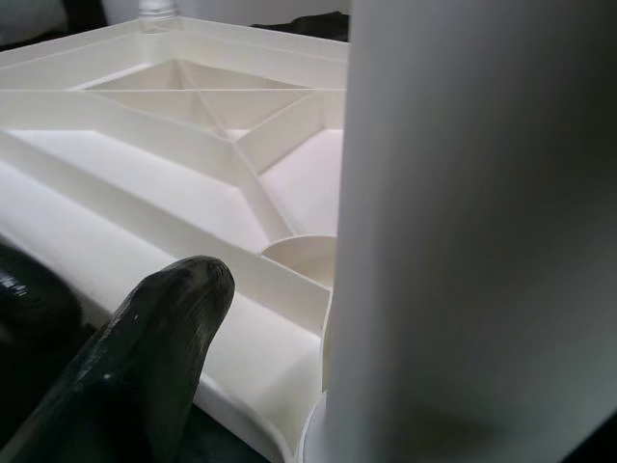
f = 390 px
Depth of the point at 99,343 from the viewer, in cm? about 6.1 centimetres
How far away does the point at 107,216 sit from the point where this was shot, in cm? about 18.3 centimetres
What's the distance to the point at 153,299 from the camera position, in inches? about 2.8 inches
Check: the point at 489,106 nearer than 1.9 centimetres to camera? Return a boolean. false
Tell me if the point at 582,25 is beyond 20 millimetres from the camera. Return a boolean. true
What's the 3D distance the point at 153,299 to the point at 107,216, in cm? about 13.2 centimetres
